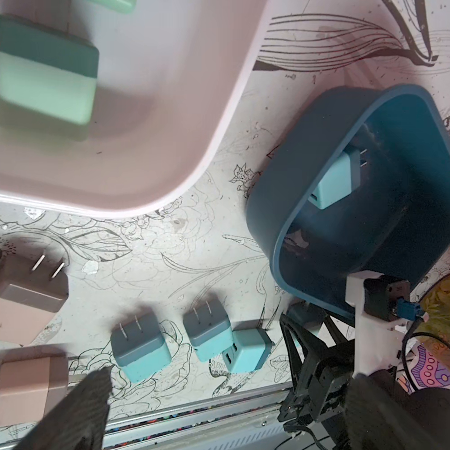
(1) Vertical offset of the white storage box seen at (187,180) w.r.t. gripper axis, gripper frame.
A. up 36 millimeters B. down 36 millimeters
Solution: A. up 36 millimeters
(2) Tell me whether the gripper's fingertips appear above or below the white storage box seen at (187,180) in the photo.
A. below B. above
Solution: A. below
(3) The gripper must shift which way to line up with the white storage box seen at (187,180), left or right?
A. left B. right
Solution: A. left
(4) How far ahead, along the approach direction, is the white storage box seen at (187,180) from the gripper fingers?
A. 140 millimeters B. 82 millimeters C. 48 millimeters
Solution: B. 82 millimeters
